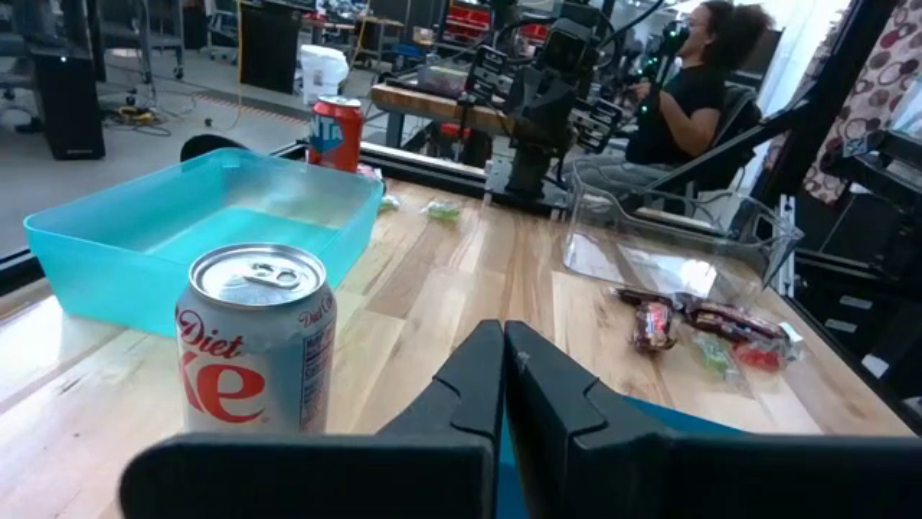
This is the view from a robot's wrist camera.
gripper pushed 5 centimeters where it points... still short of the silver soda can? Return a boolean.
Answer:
true
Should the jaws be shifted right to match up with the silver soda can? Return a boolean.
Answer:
false
